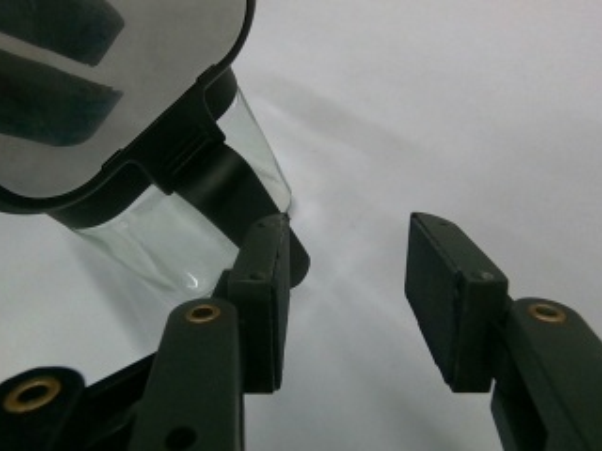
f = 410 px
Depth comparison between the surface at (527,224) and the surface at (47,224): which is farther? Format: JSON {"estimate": "surface at (47,224)"}
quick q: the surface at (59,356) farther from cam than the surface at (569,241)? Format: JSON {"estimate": true}
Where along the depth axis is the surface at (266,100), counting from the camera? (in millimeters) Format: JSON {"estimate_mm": 234}
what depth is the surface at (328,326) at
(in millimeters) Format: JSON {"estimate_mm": 156}
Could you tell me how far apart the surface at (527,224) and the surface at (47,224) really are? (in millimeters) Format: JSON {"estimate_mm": 239}
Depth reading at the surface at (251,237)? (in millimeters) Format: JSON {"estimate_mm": 90}
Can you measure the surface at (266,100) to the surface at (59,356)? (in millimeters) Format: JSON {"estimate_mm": 163}
